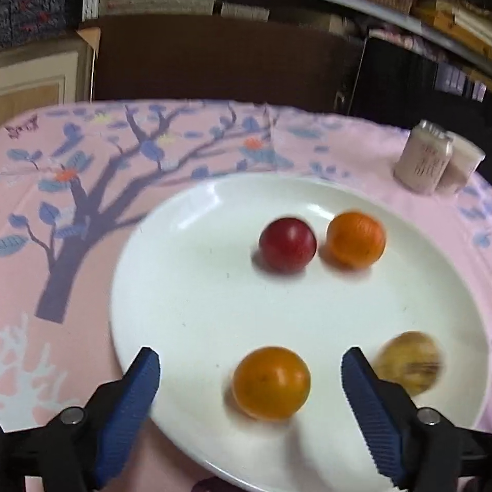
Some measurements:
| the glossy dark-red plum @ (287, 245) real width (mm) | 40 |
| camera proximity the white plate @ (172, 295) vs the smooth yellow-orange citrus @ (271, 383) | smooth yellow-orange citrus |
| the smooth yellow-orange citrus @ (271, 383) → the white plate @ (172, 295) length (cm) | 9.2 |
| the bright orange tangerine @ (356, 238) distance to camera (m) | 0.219 |
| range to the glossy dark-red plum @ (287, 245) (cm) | 21.1 |
